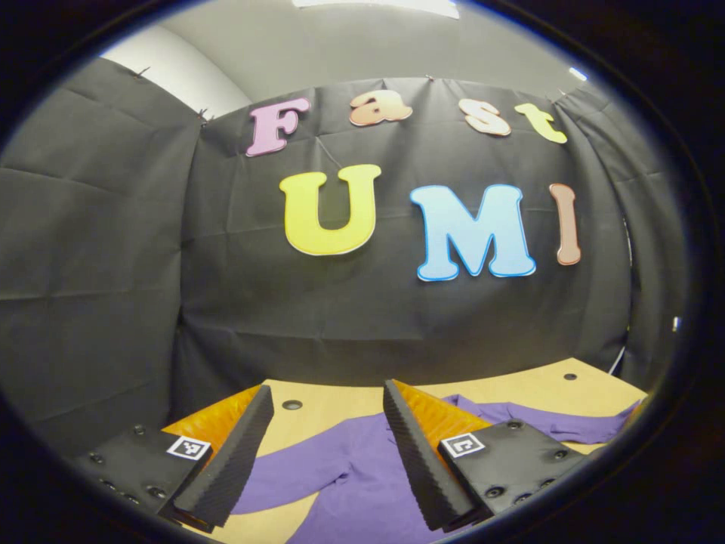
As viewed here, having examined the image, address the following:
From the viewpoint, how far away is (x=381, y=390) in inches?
27.58

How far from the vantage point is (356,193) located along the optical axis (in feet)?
2.476

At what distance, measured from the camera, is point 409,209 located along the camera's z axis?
731 mm

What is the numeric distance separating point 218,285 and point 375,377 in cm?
69.2

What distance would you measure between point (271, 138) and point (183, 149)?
1.911ft

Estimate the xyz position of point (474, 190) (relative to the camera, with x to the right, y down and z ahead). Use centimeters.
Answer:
(38.6, -30.6, 71.1)

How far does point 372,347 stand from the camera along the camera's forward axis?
0.717 meters

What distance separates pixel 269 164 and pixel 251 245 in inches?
15.53

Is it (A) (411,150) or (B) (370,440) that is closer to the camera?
(B) (370,440)

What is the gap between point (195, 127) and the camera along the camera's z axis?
37.96 inches

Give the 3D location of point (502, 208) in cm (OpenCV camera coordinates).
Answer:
(47.2, -23.7, 68.0)

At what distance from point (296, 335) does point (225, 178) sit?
82.0 cm

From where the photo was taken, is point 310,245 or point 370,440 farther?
point 310,245

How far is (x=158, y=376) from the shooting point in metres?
0.649

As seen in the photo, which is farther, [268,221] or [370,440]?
[268,221]

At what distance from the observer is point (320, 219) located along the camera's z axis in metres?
0.782

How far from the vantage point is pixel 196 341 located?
31.61 inches

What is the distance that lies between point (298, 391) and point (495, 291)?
0.722 metres

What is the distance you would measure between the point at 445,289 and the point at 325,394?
0.526 metres

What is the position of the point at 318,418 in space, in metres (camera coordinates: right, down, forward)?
(-0.101, 0.441, 0.525)

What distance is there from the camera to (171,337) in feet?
2.572
